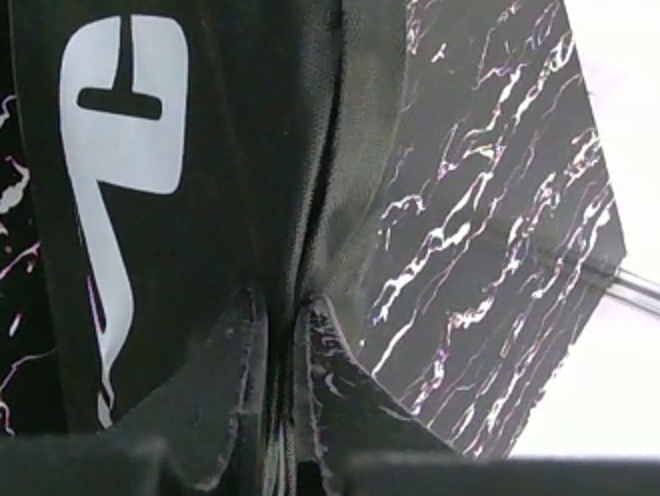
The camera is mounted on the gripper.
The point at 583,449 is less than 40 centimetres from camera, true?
No

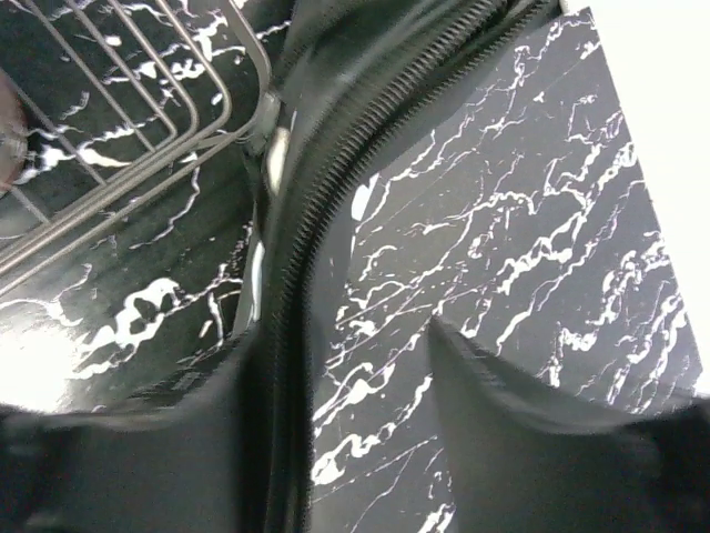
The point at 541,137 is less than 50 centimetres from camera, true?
Yes

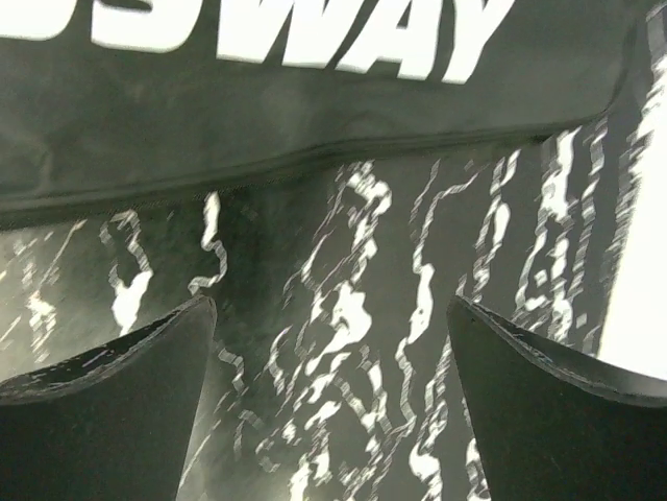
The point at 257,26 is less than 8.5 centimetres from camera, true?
No

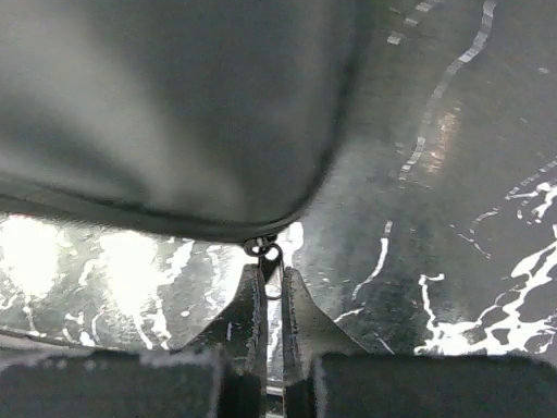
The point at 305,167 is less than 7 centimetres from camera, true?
No

